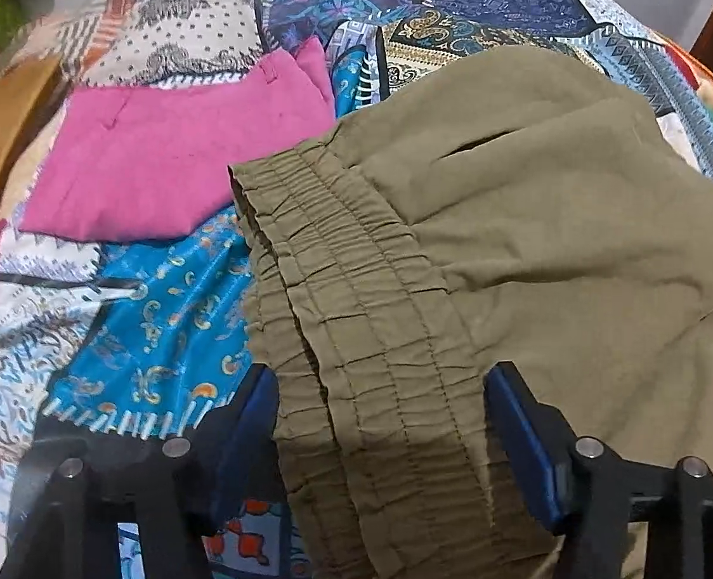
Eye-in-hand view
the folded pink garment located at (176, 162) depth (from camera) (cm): 25.0
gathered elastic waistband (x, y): (354, 320)
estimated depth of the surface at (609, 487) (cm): 5.6
